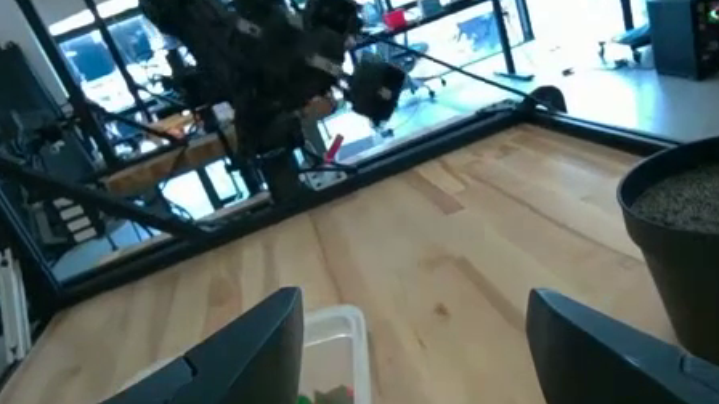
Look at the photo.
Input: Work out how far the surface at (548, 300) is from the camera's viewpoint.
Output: 9.7 cm
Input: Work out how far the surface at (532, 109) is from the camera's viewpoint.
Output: 77.9 cm
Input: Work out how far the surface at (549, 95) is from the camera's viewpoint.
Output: 77.2 cm
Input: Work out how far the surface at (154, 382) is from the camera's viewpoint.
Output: 6.6 cm
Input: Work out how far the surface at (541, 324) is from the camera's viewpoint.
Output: 9.9 cm
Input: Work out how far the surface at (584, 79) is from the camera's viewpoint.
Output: 377.2 cm
